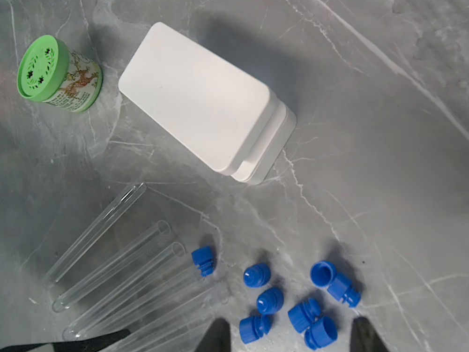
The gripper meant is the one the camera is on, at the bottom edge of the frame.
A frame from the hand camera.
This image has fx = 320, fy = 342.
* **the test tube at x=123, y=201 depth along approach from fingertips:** 20.0 cm
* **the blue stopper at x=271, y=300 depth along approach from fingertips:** 9.3 cm
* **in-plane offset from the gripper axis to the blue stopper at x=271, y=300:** left: 0.8 cm; down: 9.5 cm
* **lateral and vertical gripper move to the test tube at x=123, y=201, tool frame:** left: 15.9 cm; down: 9.0 cm
